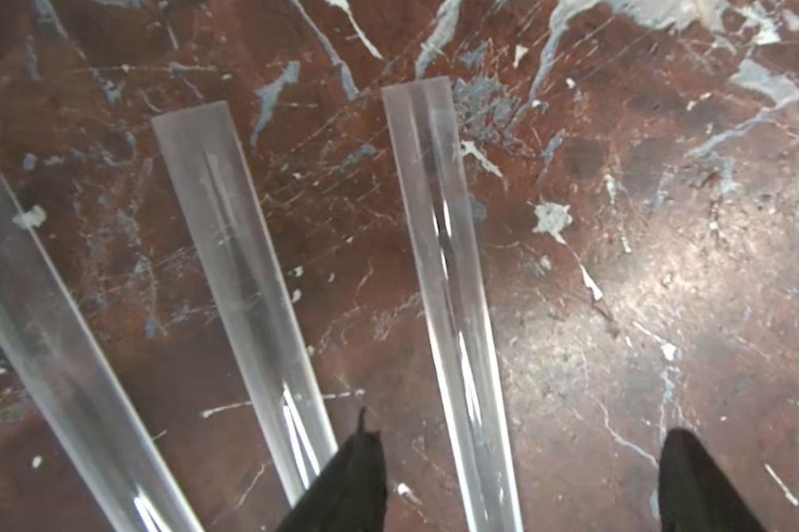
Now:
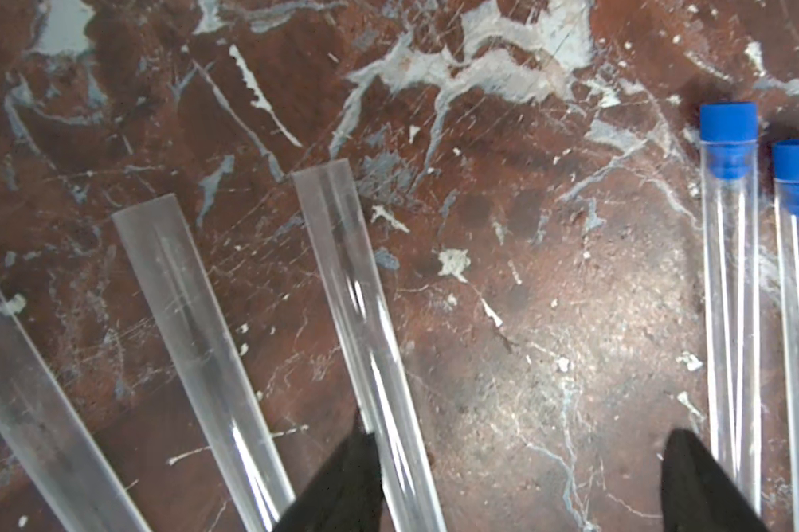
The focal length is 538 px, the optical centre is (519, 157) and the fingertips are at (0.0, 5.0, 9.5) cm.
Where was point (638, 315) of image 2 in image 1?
[766, 304]
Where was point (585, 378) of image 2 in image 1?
[692, 370]
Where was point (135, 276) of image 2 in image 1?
[176, 197]
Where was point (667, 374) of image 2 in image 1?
[791, 376]
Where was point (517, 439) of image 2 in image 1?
[604, 431]
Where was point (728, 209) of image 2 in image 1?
out of view
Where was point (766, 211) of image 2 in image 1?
out of view
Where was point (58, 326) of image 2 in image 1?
[83, 248]
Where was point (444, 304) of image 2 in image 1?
[536, 267]
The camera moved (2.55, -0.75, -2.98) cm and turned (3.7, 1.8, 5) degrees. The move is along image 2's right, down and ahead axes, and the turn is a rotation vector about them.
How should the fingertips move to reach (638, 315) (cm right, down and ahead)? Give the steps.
In image 1: (766, 304)
Lens distortion: small
Corrected for the turn = (766, 304) rotated by (-3.7, -1.8, -5) degrees = (764, 318)
Parallax in x = 764 − 638 = 126 px
Pixels from centre = 764 − 519 = 245 px
Depth = (focal length × move right − pixels from centre × move ahead) / parallax = (538 × 2.55 − 245 × (-2.98)) / 126 = (1371.9 − (-730.1)) / 126 = 2102 / 126 = 16.7 cm
Right of the camera ≈ 3.7 cm
Down from the camera ≈ 4.6 cm
From the fingertips = (right, down, depth) − fingertips = (3.7, 4.6, 16.7) − (0.0, 5.0, 9.5) = (3.7, -0.4, 7.2) cm
Between the fingers? no
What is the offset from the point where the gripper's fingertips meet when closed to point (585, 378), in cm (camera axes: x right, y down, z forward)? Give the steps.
In image 1: (692, 370)
Lens distortion: small
Corrected for the turn = (692, 370) rotated by (-3.7, -1.8, -5) degrees = (698, 393)
Parallax in x = 698 − 585 = 113 px
Pixels from centre = 698 − 519 = 179 px
Depth = (focal length × move right − pixels from centre × move ahead) / parallax = (538 × 2.55 − 179 × (-2.98)) / 113 = (1371.9 − (-533.42)) / 113 = 1905.32 / 113 = 16.9 cm
Right of the camera ≈ 2.1 cm
Down from the camera ≈ 6.5 cm
From the fingertips = (right, down, depth) − fingertips = (2.1, 6.5, 16.9) − (0.0, 5.0, 9.5) = (2.1, 1.5, 7.4) cm
Between the fingers? no
